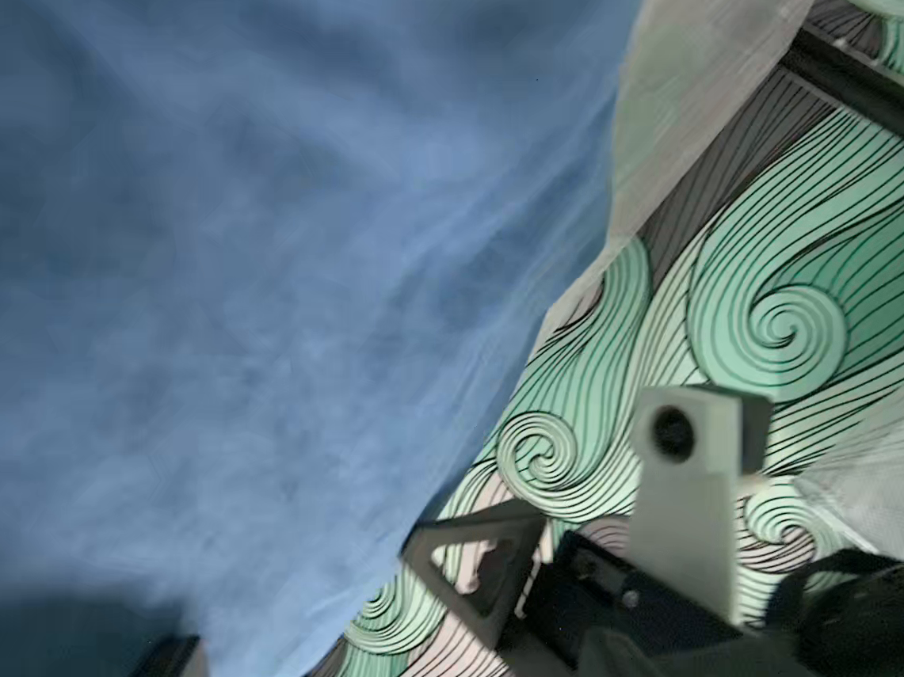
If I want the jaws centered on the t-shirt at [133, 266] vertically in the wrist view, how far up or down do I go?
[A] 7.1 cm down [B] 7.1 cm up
[B]
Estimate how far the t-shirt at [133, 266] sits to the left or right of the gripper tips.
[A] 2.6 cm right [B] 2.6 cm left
[B]
